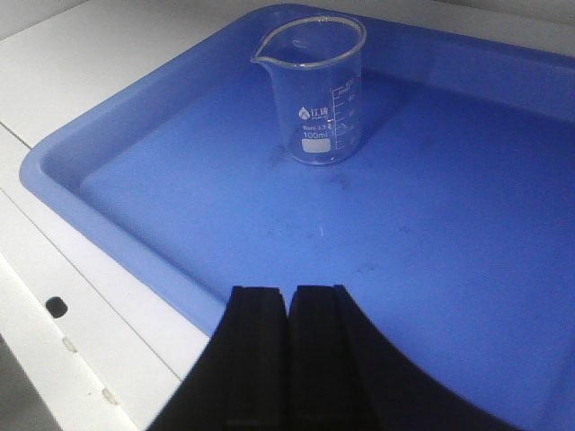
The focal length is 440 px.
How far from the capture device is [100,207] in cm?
28.6

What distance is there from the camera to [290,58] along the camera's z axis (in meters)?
0.272

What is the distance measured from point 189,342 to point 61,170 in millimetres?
152

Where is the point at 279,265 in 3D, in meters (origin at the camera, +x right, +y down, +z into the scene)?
(-0.004, 0.035, 0.239)

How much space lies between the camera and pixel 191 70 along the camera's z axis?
351mm

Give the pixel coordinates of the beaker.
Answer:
[316,90]

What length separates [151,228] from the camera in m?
0.268

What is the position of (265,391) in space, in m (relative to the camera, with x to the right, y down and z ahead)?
(-0.004, 0.033, 0.078)

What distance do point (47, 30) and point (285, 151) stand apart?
373 mm

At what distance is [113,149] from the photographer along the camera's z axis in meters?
0.320

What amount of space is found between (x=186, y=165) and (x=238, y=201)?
0.055 metres

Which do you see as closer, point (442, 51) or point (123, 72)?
point (442, 51)

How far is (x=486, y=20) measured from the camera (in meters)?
0.408

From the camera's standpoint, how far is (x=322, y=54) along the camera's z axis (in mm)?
275

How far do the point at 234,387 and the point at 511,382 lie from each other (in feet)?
0.505

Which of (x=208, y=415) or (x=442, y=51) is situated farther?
(x=442, y=51)

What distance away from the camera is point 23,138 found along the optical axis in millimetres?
363

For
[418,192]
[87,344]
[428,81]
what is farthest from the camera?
[428,81]
